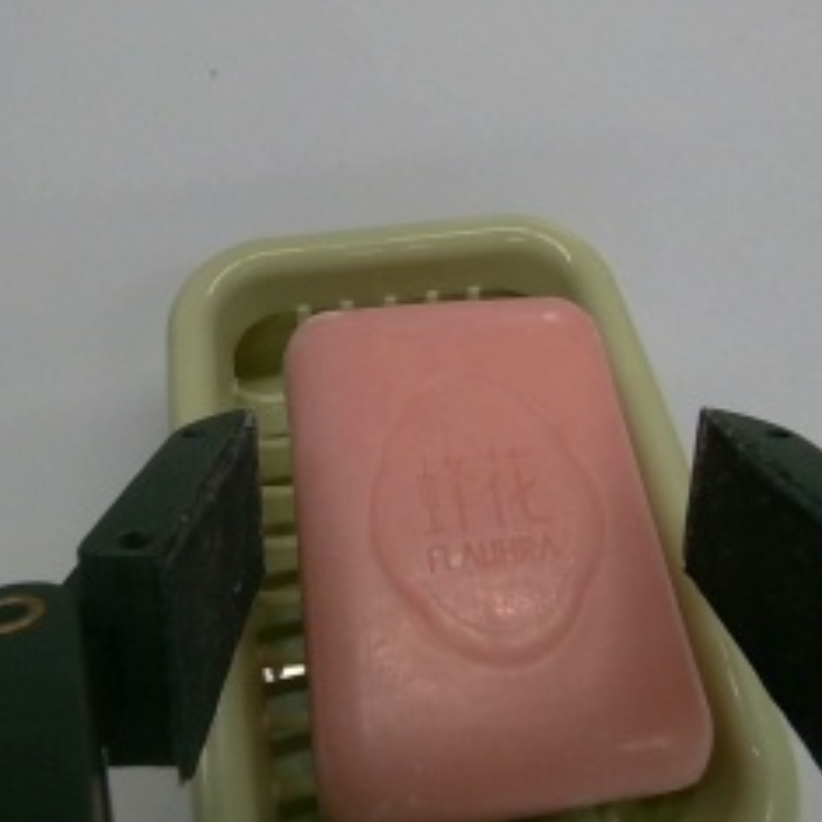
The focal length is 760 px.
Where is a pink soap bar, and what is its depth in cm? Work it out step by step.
Position in the image: (512, 708)
Edge pixels: (302, 579), (661, 546)
Span in pixels = √((661 − 302)² + (579 − 546)²) = 361 px
Real span ≈ 4.3 cm
Distance = focal length × real span / span in pixels = 760 × 4.3 / 361 = 9.1 cm
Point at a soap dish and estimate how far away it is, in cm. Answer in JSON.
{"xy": [491, 257], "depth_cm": 14.9}
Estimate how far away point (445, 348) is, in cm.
11.7
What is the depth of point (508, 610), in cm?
9.8
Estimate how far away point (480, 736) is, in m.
0.092
